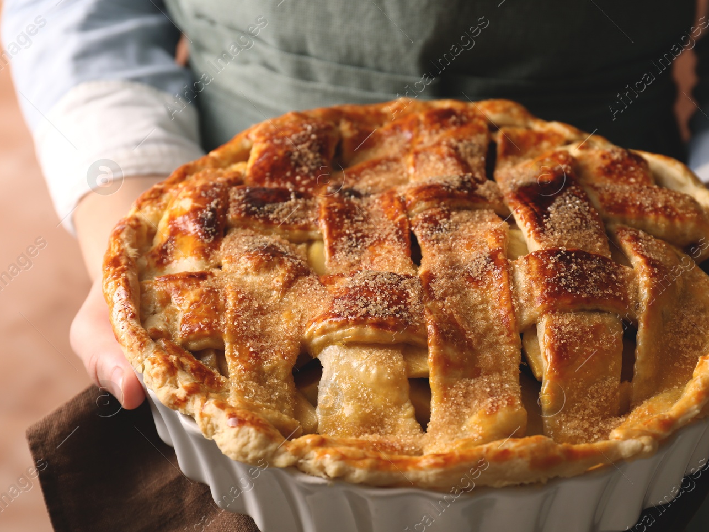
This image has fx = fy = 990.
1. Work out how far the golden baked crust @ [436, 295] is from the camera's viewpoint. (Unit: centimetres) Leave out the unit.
41.3
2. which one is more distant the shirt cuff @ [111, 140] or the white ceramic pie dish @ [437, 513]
shirt cuff
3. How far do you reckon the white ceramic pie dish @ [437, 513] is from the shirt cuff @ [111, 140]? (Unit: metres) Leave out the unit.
0.290
